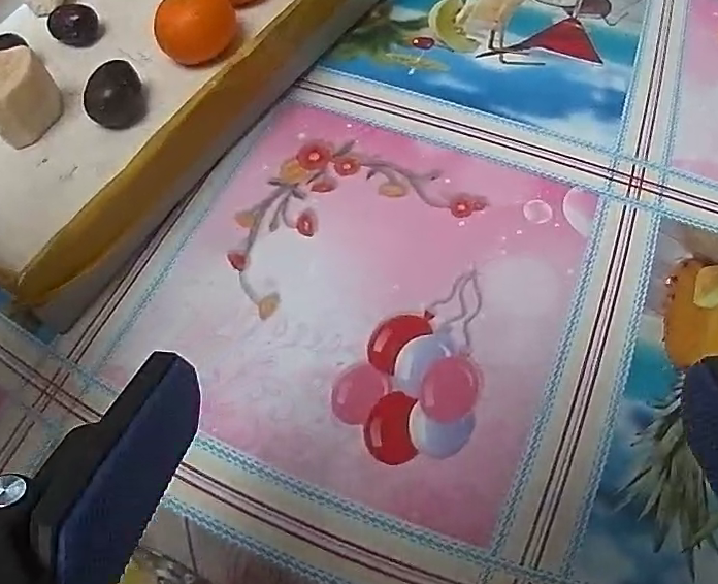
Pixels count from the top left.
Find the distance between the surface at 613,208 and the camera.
20.3 centimeters

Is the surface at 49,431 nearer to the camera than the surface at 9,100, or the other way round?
the surface at 49,431

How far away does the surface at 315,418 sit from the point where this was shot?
17.4 centimeters

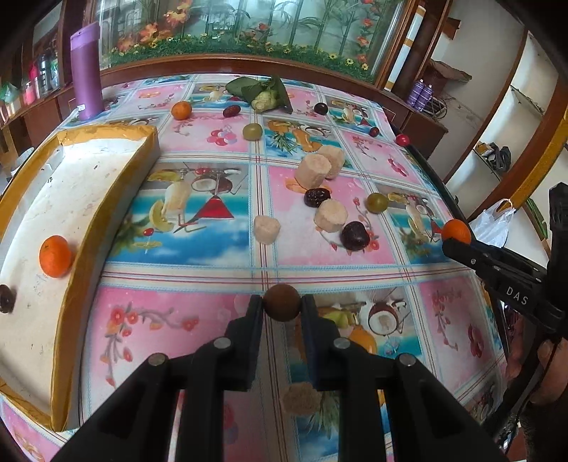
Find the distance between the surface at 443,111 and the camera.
101.0 centimeters

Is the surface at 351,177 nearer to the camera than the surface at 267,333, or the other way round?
the surface at 267,333

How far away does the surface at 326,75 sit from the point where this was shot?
92.9 centimeters

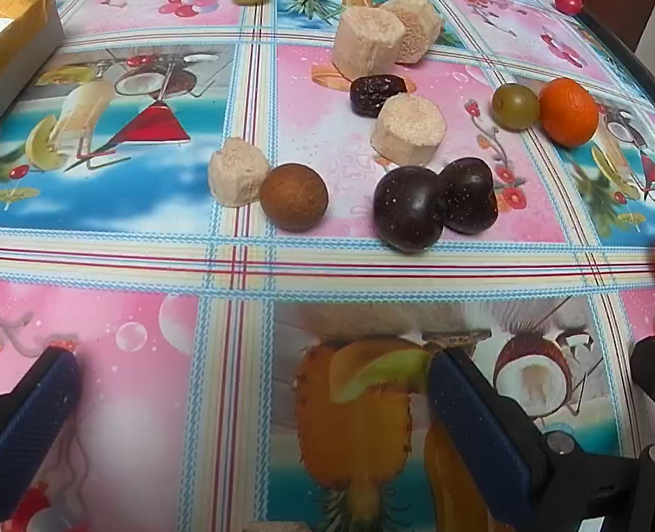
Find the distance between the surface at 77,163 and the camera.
14.3 centimeters

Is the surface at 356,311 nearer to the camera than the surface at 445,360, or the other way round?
the surface at 445,360

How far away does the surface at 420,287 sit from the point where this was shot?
13.6 centimeters

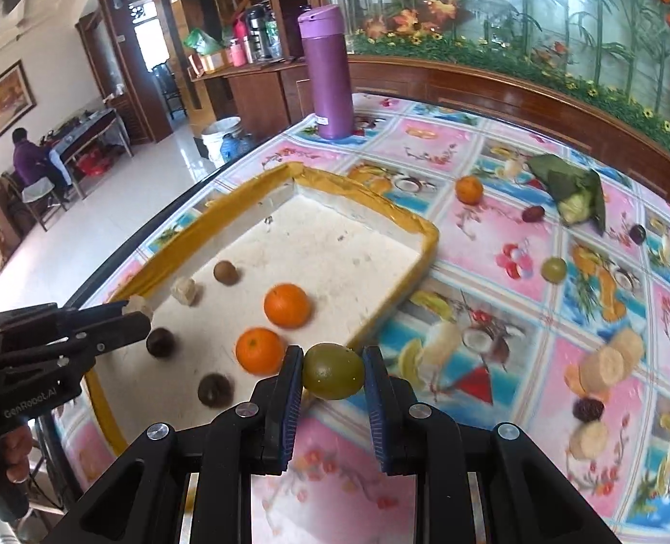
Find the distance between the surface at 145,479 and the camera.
4.4 centimeters

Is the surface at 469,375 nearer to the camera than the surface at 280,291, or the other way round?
the surface at 469,375

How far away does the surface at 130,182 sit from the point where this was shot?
232.0 centimeters

